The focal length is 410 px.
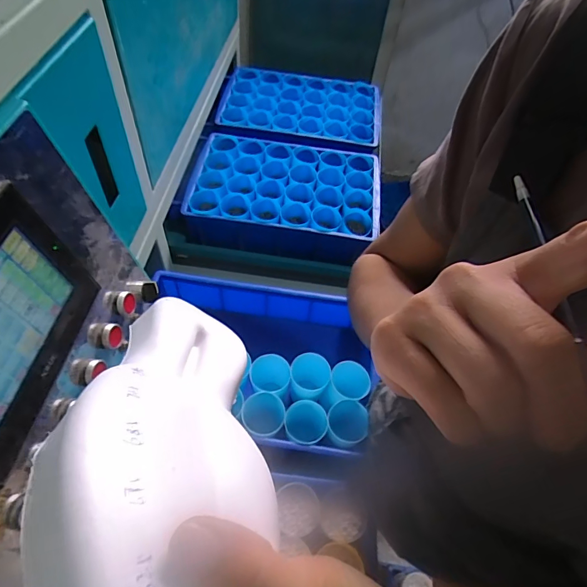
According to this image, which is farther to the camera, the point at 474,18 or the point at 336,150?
the point at 474,18

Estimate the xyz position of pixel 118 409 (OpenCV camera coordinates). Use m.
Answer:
(-0.072, 0.048, 0.169)

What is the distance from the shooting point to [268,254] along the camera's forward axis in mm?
877

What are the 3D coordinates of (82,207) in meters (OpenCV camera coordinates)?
(-0.217, -0.088, 0.421)

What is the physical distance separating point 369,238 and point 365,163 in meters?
0.230

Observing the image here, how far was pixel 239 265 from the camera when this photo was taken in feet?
3.009

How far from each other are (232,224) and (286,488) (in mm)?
497

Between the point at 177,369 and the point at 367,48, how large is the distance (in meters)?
1.613

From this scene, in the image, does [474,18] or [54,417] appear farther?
[474,18]

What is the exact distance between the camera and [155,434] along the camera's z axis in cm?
17.0

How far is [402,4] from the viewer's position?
1335 millimetres

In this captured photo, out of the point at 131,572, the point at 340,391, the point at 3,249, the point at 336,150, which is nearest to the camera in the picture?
the point at 131,572

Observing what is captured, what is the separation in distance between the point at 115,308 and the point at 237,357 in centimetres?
24.0

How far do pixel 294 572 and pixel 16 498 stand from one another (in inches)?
13.43

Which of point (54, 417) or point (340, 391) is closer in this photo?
point (54, 417)

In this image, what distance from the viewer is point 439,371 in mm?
149

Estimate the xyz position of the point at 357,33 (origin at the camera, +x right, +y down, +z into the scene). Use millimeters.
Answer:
(230, -934, 1469)

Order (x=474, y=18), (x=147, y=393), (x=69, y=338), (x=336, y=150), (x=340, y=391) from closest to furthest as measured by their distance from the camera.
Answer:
(x=147, y=393) < (x=69, y=338) < (x=340, y=391) < (x=336, y=150) < (x=474, y=18)

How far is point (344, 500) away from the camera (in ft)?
1.808

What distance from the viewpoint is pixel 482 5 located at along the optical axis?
1350 millimetres

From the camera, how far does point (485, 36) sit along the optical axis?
142.9cm

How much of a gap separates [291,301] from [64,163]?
0.434m

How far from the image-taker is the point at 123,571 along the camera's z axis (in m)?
0.121
